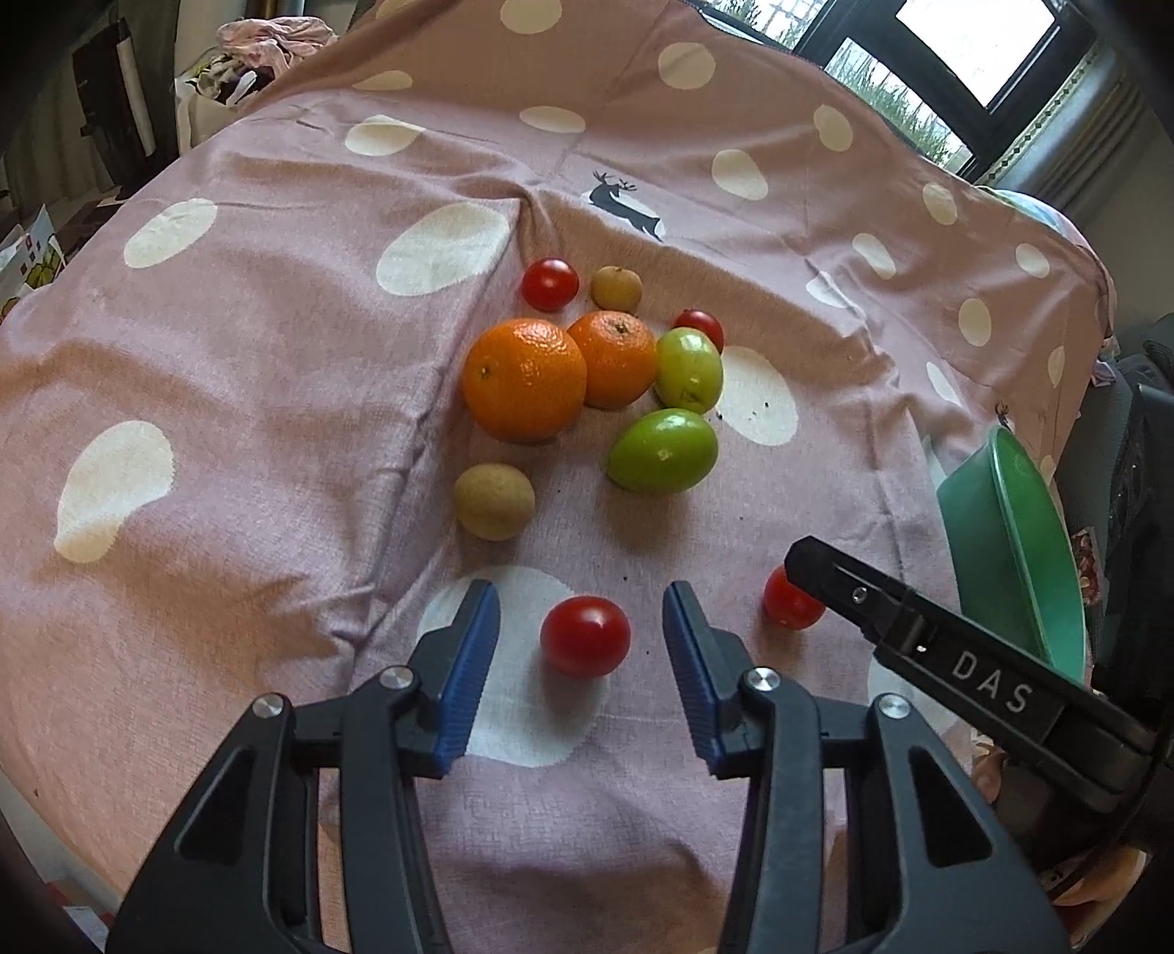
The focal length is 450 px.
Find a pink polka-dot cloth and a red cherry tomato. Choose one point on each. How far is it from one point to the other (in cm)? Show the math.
Pink polka-dot cloth: at (257, 353), depth ≈ 14.5 cm
Red cherry tomato: at (585, 635), depth ≈ 12.2 cm
Gap in the image plane ≈ 16.7 cm
Depth gap = 14.5 − 12.2 = 2.3 cm
Total distance = √(gap in the image plane² + depth gap²) = √(16.7² + 2.3²) = 16.9 cm
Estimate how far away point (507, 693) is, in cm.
12.7
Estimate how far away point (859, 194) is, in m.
0.391
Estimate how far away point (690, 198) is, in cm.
33.2
